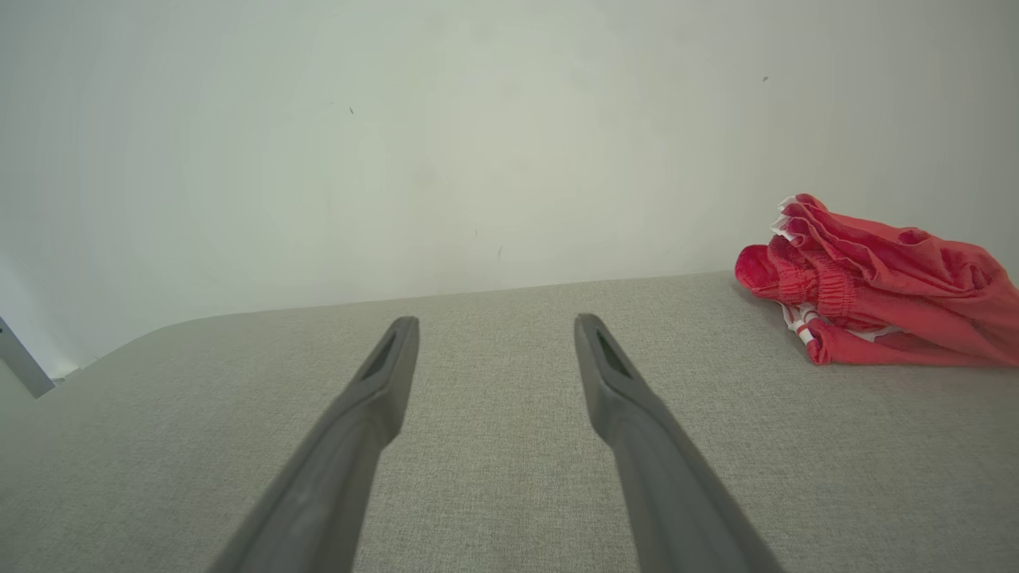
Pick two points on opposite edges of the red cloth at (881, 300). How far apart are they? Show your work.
Actual size ≈ 10.1 cm
Edge pixels: (862, 363), (903, 228)
Size in the image = sqrt((903 - 862)^2 + (363 - 228)^2) = 141 px
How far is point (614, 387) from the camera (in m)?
0.086
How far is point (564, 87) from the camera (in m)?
0.532
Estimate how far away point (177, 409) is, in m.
0.333
